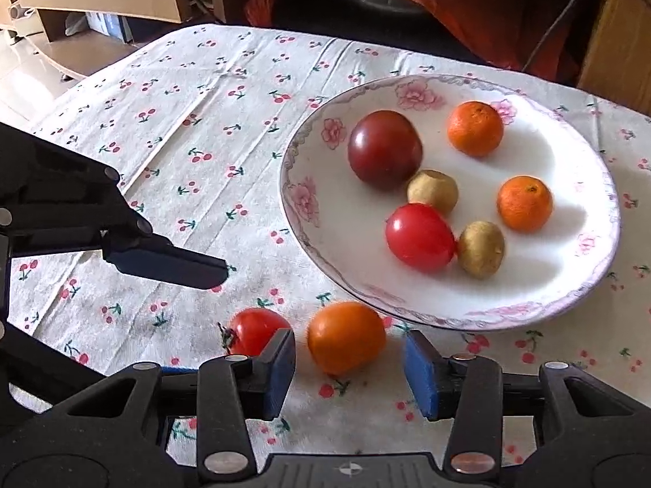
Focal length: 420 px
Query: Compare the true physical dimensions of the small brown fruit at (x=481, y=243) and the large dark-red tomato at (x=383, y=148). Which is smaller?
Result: The small brown fruit.
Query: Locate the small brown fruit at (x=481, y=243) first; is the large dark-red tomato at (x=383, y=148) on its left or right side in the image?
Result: Left.
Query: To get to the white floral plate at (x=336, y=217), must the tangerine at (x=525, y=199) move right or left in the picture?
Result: Left.
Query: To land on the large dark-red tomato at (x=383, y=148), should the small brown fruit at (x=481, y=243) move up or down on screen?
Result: Up.
